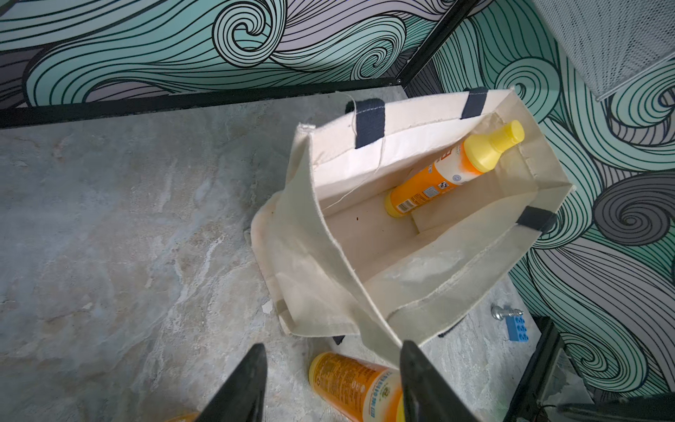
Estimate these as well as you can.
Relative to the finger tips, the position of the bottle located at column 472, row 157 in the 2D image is higher.
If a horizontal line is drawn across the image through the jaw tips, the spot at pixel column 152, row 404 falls below it.
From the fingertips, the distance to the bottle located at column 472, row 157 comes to 31.9 cm.
